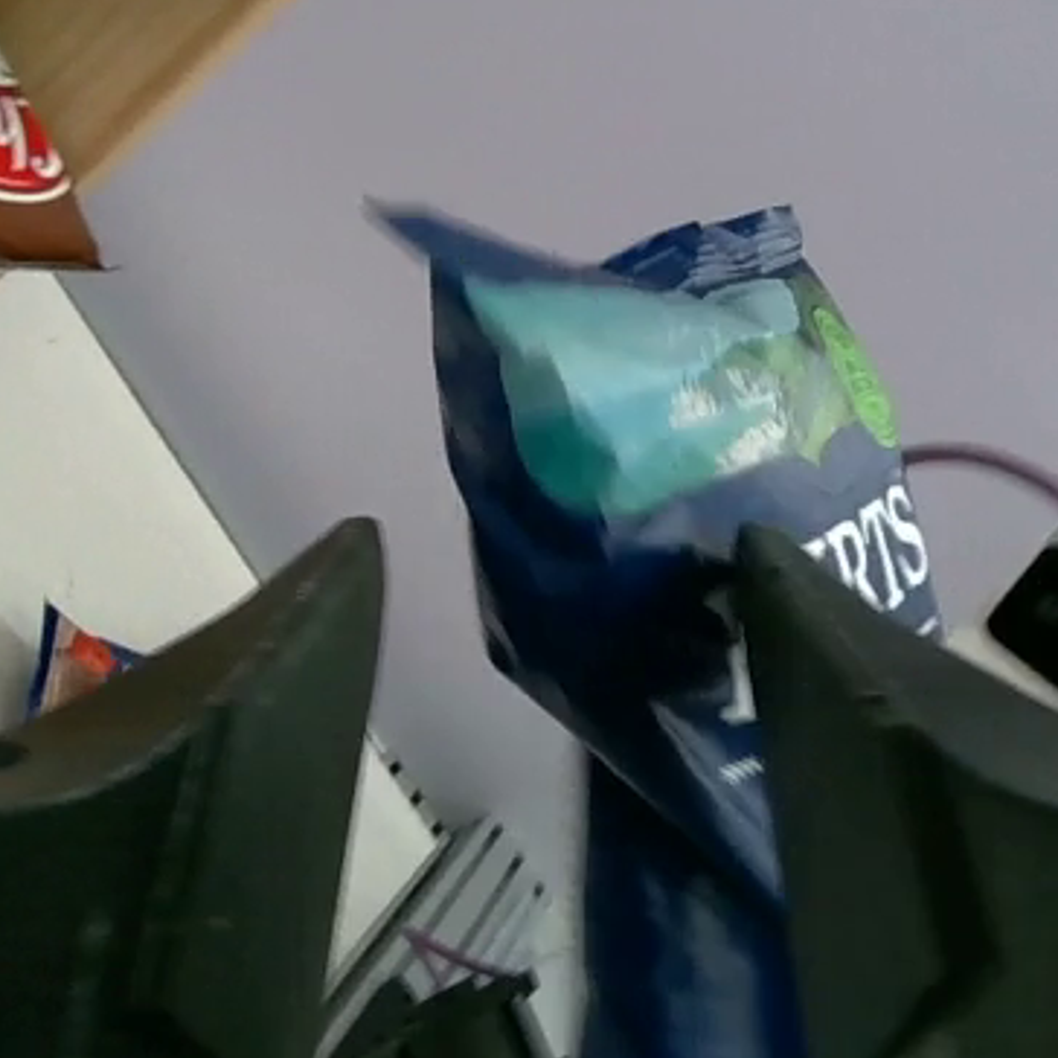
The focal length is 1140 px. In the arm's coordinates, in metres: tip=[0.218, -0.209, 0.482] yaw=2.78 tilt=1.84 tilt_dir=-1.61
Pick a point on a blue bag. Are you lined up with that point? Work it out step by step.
Blue bag: pixel (675, 393)
Where the gripper would land if it went straight down: (565, 538)
Gap right in the picture: about -0.006 m (as if seen from straight overhead; perspective puts the point's pixel right of the landing spot)
Gap up in the picture: about 0.003 m
Picture right, in the arm's axes = (cos(yaw), sin(yaw)) = (cos(2.78), sin(2.78)) = (-0.935, 0.354)
Picture up, in the arm's axes = (-sin(yaw), cos(yaw)) = (-0.354, -0.935)
Move = gap right * picture right + gap up * picture up = -0.006 * (-0.935, 0.354) + 0.003 * (-0.354, -0.935) = (0.005, -0.005) m
New position = tip + move = (0.218, -0.209) + (0.005, -0.005) = (0.223, -0.214) m
Distance to move = sqrt(0.005^2 + (-0.005)^2) = 0.007 m
Lined up (within 0.02 m)? 0.007 < 0.02, so yes
